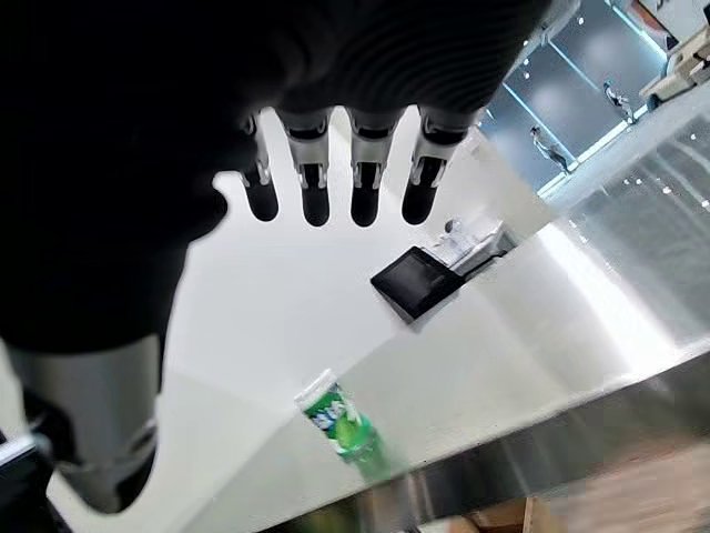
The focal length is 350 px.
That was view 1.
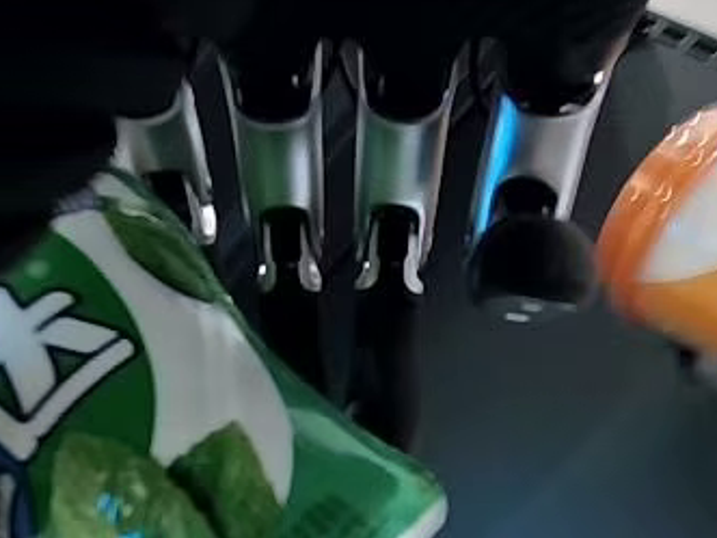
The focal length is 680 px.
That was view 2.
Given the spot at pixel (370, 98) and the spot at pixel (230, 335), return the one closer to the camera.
I'd say the spot at pixel (230, 335).

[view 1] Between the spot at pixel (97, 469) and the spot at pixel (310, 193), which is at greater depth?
The spot at pixel (310, 193) lies farther out.

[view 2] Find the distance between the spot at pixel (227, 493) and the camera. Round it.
It's 0.08 metres away.

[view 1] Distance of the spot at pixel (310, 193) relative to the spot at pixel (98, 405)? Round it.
Approximately 0.15 metres.

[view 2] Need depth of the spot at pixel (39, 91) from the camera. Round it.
The spot at pixel (39, 91) sits about 0.05 metres away.

